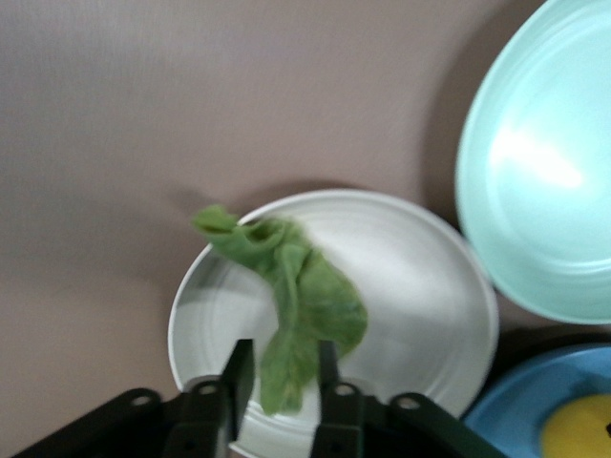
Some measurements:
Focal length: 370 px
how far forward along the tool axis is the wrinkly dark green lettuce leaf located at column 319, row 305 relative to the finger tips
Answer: Around 4.2 cm to go.
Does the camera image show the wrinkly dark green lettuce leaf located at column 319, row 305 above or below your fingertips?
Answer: The wrinkly dark green lettuce leaf located at column 319, row 305 appears above the fingertips in the camera image.
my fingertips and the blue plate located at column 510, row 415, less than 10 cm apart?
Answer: Nope.
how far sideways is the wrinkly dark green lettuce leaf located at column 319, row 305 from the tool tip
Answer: 1.6 cm right or so.
